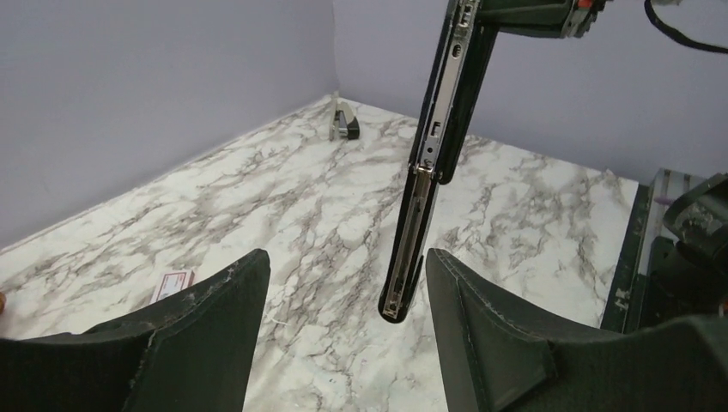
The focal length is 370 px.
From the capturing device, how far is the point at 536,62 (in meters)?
0.689

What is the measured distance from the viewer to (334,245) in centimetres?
52.7

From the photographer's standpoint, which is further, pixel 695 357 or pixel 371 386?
pixel 371 386

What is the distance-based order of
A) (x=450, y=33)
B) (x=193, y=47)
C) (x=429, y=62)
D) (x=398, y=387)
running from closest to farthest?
(x=450, y=33), (x=398, y=387), (x=193, y=47), (x=429, y=62)

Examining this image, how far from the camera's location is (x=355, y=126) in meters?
0.773

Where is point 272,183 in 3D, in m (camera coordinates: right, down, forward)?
(-0.167, -0.047, 0.653)

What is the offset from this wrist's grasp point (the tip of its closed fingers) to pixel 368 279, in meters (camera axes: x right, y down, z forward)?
(0.009, 0.070, 0.329)

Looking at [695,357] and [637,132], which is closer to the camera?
[695,357]

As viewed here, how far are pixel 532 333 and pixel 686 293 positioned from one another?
1.648ft

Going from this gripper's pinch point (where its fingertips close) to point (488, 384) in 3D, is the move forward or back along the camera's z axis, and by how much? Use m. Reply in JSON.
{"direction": "back", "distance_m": 0.069}

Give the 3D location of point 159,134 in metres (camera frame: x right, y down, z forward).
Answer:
(-0.371, -0.135, 0.658)

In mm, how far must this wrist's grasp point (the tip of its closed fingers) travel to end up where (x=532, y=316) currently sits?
81

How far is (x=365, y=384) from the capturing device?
1.210 feet

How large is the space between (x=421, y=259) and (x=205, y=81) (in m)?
0.586

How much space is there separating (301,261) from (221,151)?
14.46 inches

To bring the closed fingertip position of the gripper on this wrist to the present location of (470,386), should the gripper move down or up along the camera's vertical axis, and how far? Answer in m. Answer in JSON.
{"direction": "down", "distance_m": 0.025}

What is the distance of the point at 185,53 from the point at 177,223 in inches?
11.94

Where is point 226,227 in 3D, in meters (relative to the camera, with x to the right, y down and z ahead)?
(-0.213, 0.027, 0.558)

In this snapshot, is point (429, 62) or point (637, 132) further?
point (429, 62)

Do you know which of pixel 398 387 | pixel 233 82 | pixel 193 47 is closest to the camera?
pixel 398 387

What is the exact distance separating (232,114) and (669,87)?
78.7 centimetres

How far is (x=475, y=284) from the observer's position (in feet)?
0.341

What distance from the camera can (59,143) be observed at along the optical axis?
21.25 inches

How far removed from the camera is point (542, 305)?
44.3 cm

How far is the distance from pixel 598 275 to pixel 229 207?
545 mm

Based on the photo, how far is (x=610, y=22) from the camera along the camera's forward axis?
23.42 inches

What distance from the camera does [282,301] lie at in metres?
0.451
